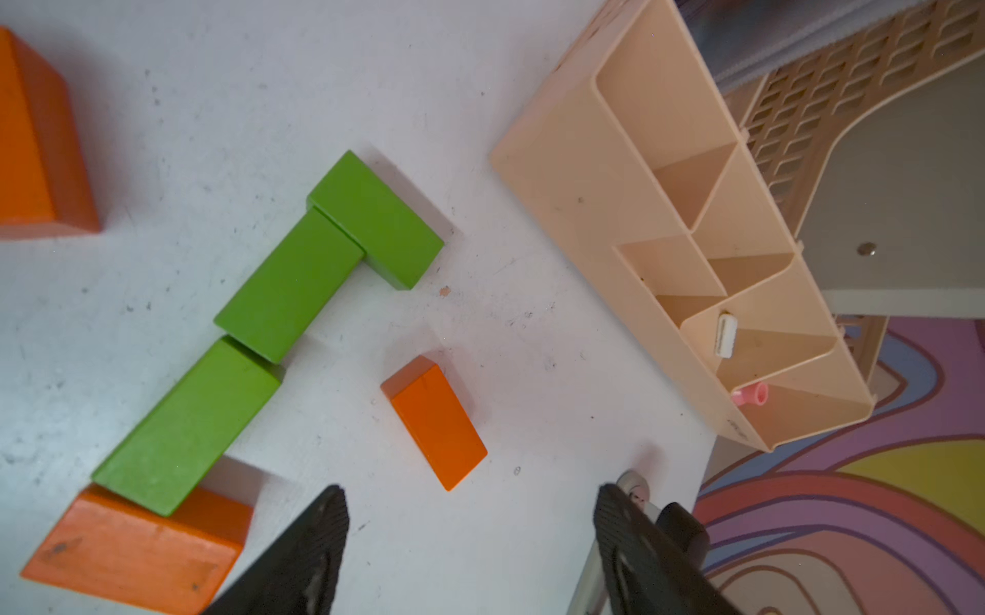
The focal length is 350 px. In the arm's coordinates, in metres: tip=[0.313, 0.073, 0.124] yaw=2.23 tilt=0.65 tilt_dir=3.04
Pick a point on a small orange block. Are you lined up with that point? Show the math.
Small orange block: at (434, 421)
Where the gripper would land if lowered vertically: (398, 412)
Gap right in the image ≈ 0.019 m
Gap up in the image ≈ -0.006 m
Image right, in the arm's axes = (cos(yaw), sin(yaw)) = (cos(2.23), sin(2.23)) = (-0.612, 0.790)
Image up, in the arm's axes = (-sin(yaw), cos(yaw)) = (-0.790, -0.612)
Move = gap right × image right + gap up × image up = 0.019 × (-0.612, 0.790) + (-0.006) × (-0.790, -0.612) = (-0.007, 0.019) m
New position = tip + move = (0.313, 0.073) + (-0.007, 0.019) = (0.306, 0.092) m
Distance to move = √((-0.007)² + 0.019²) = 0.02025 m
Lined up (within 0.02 m)? 0.02025 ≥ 0.02, so no
